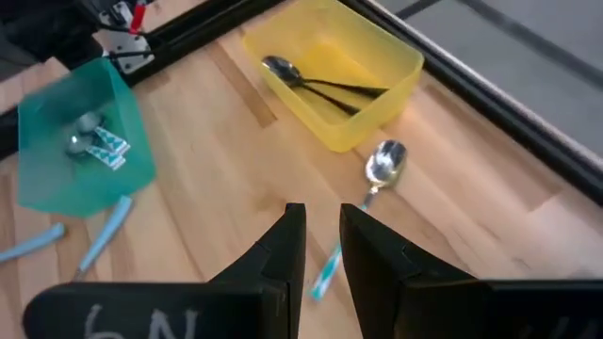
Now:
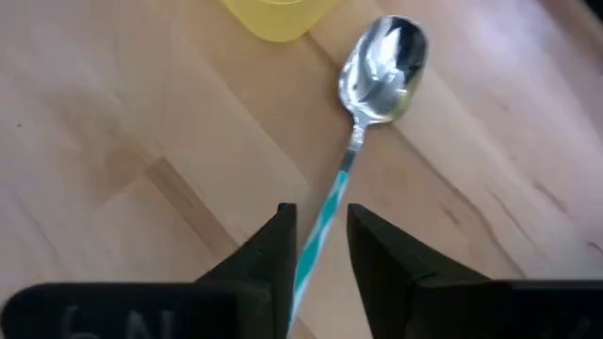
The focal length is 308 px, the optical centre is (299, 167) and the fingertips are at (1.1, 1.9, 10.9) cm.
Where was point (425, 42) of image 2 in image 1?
[403, 148]
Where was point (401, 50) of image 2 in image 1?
[391, 153]
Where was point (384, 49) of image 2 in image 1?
[383, 152]
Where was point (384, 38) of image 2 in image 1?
[384, 147]
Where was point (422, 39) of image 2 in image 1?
[401, 148]
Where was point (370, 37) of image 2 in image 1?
[378, 147]
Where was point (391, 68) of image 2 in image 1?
[386, 160]
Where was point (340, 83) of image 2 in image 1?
[365, 167]
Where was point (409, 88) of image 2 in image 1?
[398, 169]
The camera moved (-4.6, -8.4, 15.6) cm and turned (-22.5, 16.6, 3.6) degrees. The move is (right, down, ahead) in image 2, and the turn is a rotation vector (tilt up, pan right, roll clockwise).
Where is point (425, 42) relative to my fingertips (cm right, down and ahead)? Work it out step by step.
Same point in image 1: (403, 148)
Lens distortion: small
Corrected for the turn = (403, 148) rotated by (22.5, -16.6, -3.6) degrees = (310, 16)
Disparity in x = 310 - 425 = -115 px
Pixels from centre = 310 - 299 = 11 px
Depth = (focal length × move right - pixels from centre × move ahead) / disparity = (308 × (-4.6) - 11 × 15.6) / (-115) = (-1416.8 - 171.6) / (-115) = -1588.4 / (-115) = 13.8 cm
Right of the camera = (x - centre x) × depth / focal length = (425 - 299) × 13.8 / 308 = 5.6 cm
Down from the camera = (y - centre y) × depth / focal length = (42 - 167) × 13.8 / 308 = -5.6 cm
From the fingertips = (right, down, depth) - fingertips = (5.6, -5.6, 13.8) - (1.1, 1.9, 10.9) = (4.5, -7.5, 2.9) cm
Would closing now pinch that exact spot? no
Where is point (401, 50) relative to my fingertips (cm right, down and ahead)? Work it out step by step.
Same point in image 1: (391, 153)
Lens distortion: small
Corrected for the turn = (391, 153) rotated by (22.5, -16.6, -3.6) degrees = (297, 22)
Disparity in x = 297 - 401 = -104 px
Pixels from centre = 297 - 299 = -2 px
Depth = (focal length × move right - pixels from centre × move ahead) / disparity = (308 × (-4.6) - (-2) × 15.6) / (-104) = (-1416.8 - (-31.2)) / (-104) = -1385.6 / (-104) = 13.3 cm
Right of the camera = (x - centre x) × depth / focal length = (401 - 299) × 13.3 / 308 = 4.4 cm
Down from the camera = (y - centre y) × depth / focal length = (50 - 167) × 13.3 / 308 = -5.1 cm
From the fingertips = (right, down, depth) - fingertips = (4.4, -5.1, 13.3) - (1.1, 1.9, 10.9) = (3.3, -7.0, 2.4) cm
Would closing now pinch that exact spot? no
